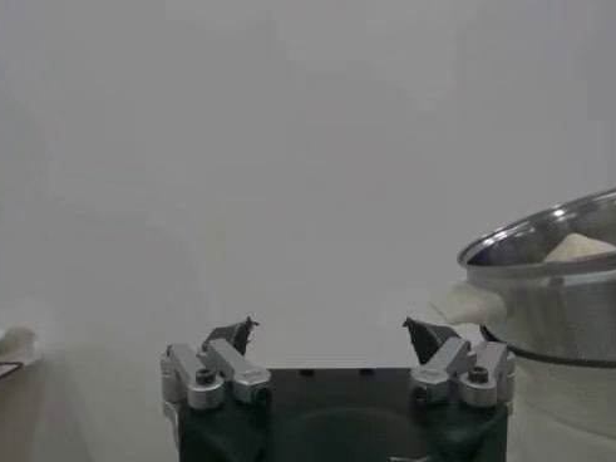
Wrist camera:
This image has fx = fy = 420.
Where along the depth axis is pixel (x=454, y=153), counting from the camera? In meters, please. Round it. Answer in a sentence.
Looking through the camera, pixel (x=454, y=153) is about 0.65 m away.
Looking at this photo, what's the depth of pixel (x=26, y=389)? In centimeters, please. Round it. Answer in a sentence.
The depth of pixel (x=26, y=389) is 68 cm.
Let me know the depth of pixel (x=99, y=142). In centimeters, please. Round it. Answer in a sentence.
From where the picture was taken, pixel (x=99, y=142) is about 65 cm away.
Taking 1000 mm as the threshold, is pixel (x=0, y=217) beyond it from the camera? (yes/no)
No.
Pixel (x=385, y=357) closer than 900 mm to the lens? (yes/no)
Yes.
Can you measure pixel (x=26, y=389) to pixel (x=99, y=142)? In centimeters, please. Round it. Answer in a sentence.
From pixel (x=26, y=389) to pixel (x=99, y=142) it is 43 cm.
